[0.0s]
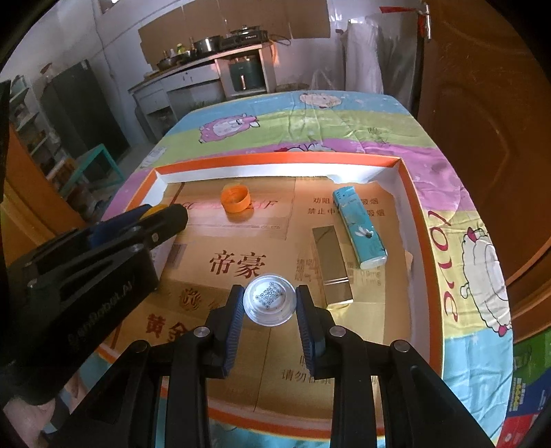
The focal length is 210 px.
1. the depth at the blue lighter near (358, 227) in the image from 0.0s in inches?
about 6.3 in
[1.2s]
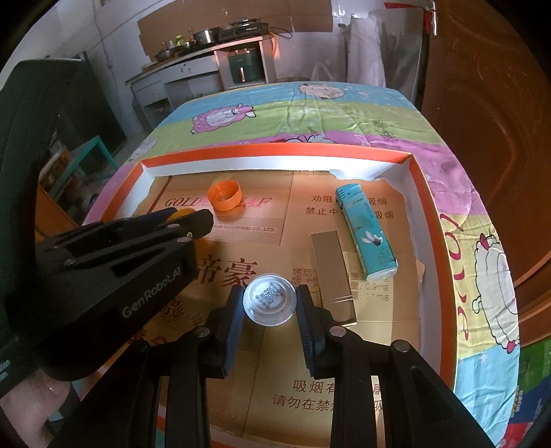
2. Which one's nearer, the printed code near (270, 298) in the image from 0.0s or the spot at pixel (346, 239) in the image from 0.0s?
the printed code near (270, 298) in the image from 0.0s
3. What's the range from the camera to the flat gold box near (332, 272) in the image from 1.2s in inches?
about 4.6 in
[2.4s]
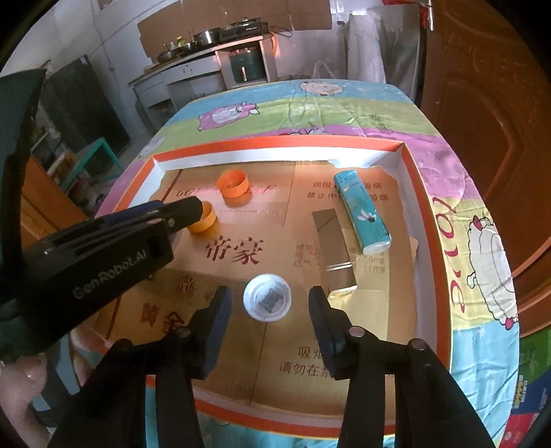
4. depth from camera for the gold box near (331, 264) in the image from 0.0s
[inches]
about 5.5 in
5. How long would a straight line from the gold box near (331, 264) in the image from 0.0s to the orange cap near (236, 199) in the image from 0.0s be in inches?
about 4.7 in
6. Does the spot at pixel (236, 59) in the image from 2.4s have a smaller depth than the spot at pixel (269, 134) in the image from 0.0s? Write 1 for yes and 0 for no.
0
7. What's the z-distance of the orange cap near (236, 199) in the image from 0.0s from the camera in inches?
about 8.3 in
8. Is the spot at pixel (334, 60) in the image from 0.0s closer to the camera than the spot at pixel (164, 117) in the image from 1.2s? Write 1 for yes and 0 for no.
1
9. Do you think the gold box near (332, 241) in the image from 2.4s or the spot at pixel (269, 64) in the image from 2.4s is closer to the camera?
the gold box near (332, 241) in the image from 2.4s
